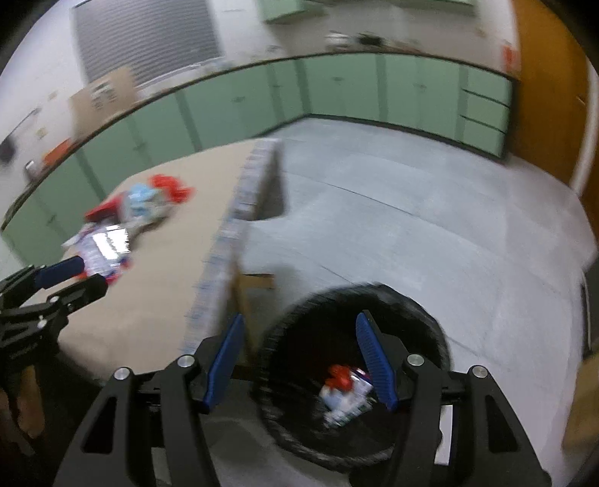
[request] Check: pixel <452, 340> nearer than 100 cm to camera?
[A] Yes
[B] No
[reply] A
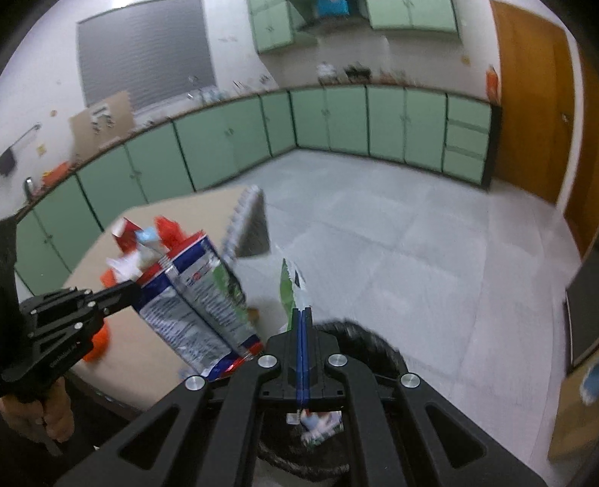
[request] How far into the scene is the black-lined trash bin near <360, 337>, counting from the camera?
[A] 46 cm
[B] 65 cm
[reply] A
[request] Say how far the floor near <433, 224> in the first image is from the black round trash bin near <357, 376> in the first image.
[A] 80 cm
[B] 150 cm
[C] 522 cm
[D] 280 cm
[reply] A
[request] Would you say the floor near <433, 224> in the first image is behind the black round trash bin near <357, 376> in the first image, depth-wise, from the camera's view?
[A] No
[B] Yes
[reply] B
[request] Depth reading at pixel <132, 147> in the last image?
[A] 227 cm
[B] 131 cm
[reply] B
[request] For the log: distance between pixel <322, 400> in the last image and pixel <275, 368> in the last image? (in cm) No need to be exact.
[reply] 2 cm
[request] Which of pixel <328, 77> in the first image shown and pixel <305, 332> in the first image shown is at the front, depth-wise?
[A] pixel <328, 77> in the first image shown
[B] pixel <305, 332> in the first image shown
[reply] B
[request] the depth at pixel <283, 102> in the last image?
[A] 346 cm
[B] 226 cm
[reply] B
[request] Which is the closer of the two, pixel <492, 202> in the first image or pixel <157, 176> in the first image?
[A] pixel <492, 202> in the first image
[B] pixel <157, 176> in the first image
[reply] B
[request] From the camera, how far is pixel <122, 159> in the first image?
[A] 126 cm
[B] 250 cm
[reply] A
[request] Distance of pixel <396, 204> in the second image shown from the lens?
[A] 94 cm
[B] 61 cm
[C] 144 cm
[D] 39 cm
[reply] C
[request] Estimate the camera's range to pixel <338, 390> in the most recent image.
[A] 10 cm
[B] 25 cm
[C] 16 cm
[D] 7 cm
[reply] D
